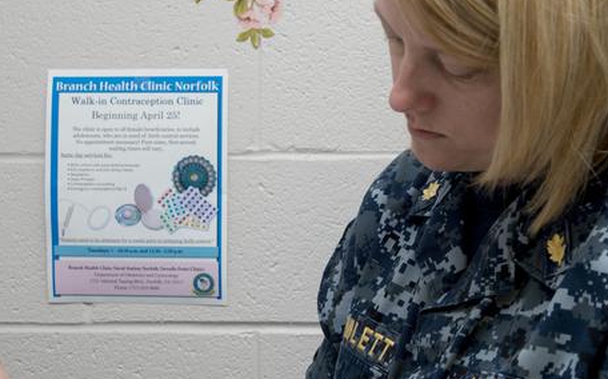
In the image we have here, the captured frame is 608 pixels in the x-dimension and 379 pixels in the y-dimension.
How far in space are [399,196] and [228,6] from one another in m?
0.52

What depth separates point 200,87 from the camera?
1532mm

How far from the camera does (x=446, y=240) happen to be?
105 centimetres

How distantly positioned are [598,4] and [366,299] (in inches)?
17.6

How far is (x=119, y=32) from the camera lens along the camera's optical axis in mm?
1555

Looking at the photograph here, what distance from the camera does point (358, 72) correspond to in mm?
1512

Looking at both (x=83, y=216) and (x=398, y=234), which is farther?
(x=83, y=216)

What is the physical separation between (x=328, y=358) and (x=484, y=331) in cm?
29

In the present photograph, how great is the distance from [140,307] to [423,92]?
31.2 inches

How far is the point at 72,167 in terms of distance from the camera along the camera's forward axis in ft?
5.10

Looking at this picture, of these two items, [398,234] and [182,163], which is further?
[182,163]

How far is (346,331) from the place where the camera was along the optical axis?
3.66 feet

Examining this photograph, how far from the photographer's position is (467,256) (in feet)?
3.39

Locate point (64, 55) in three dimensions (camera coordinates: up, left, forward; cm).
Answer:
(22, 39, 157)

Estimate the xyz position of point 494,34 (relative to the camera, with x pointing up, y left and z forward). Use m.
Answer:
(0.14, -0.17, 0.85)

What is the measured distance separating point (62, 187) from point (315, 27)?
0.49m

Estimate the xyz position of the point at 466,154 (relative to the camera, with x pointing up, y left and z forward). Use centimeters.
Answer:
(4, -17, 96)

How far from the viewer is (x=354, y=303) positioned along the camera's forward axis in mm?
1124

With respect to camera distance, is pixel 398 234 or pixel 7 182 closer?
pixel 398 234

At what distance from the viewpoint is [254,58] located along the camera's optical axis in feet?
5.01

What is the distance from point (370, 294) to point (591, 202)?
0.30 meters
